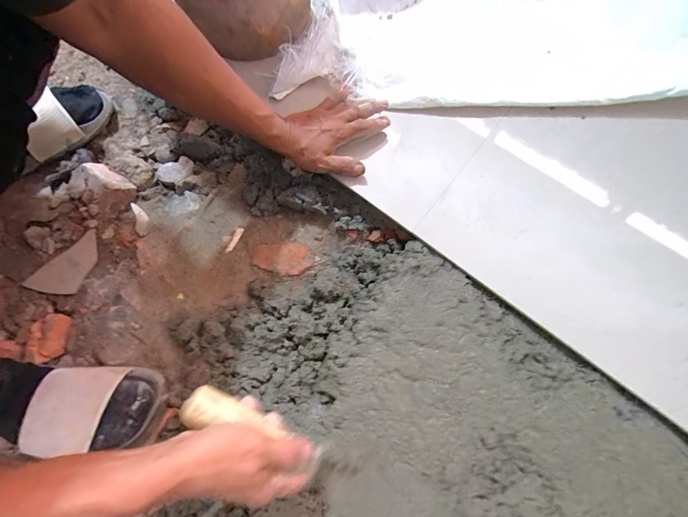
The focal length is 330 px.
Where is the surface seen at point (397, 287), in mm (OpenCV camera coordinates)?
(69, 37, 420)

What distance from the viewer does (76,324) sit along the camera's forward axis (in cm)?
46.6

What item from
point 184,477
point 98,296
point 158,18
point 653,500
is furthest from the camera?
point 98,296

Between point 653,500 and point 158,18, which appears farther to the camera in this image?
point 653,500

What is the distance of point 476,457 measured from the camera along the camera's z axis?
37.0cm

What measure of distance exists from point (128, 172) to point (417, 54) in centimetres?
77.5

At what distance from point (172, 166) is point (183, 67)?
254 mm

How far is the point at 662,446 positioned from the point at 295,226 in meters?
0.52

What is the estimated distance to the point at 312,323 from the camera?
1.437 feet

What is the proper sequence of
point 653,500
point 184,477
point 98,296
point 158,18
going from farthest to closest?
point 98,296
point 653,500
point 158,18
point 184,477

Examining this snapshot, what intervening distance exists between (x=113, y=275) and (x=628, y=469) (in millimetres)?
692

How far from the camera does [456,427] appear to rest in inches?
14.77

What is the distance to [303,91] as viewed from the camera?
490mm

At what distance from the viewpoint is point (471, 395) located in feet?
1.25

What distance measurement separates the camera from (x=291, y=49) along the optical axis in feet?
1.52

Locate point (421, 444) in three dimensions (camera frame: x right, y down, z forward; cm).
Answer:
(8.8, 21.0, 37.1)

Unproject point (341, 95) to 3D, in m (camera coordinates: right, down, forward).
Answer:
(-0.004, -0.241, 0.484)

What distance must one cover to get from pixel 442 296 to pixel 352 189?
0.19 meters

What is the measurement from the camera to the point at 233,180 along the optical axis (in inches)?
20.30

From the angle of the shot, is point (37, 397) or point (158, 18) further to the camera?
point (37, 397)

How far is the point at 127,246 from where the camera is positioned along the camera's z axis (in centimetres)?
48.8

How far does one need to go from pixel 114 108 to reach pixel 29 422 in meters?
0.47

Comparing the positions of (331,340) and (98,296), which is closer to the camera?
(331,340)
